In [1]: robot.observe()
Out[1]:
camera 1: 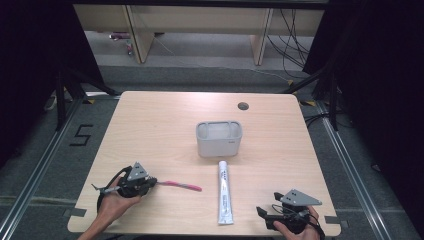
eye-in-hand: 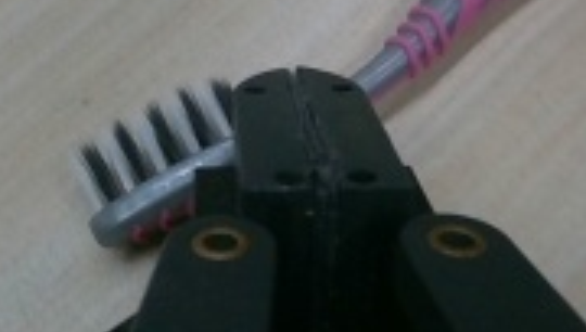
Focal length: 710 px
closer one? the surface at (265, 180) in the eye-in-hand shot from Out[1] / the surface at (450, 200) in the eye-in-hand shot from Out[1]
Between the surface at (265, 180) in the eye-in-hand shot from Out[1] and the surface at (450, 200) in the eye-in-hand shot from Out[1], the one closer to the camera is the surface at (265, 180) in the eye-in-hand shot from Out[1].
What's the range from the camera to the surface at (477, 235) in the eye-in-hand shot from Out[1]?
The z-distance from the camera to the surface at (477, 235) in the eye-in-hand shot from Out[1] is 7.5 centimetres.
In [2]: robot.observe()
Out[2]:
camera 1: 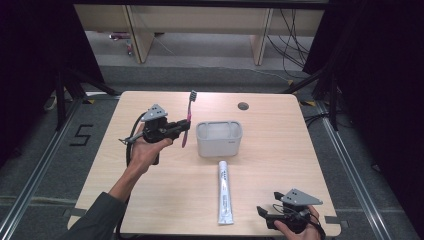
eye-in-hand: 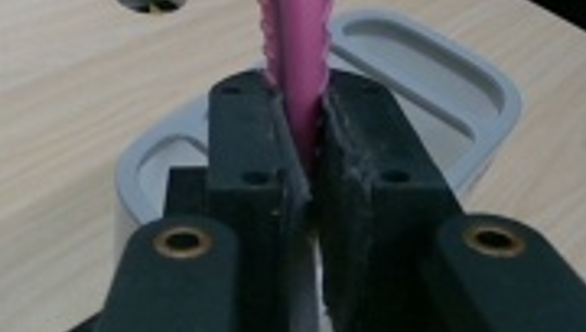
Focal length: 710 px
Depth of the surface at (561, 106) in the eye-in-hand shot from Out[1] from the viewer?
The distance from the camera to the surface at (561, 106) in the eye-in-hand shot from Out[1] comes out to 12.3 centimetres.
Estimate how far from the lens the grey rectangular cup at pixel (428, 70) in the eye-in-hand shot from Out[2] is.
The distance from the camera to the grey rectangular cup at pixel (428, 70) in the eye-in-hand shot from Out[2] comes out to 27.8 centimetres.
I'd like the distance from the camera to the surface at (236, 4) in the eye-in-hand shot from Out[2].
From the lens, the surface at (236, 4) in the eye-in-hand shot from Out[2] is about 47.2 centimetres away.
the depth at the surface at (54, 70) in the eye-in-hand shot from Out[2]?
The surface at (54, 70) in the eye-in-hand shot from Out[2] appears at a camera distance of 38.6 centimetres.
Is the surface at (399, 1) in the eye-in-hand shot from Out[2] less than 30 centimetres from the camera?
No.
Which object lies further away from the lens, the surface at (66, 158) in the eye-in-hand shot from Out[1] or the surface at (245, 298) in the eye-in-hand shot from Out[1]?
Given the surface at (66, 158) in the eye-in-hand shot from Out[1] and the surface at (245, 298) in the eye-in-hand shot from Out[1], the farther one from the lens is the surface at (66, 158) in the eye-in-hand shot from Out[1].
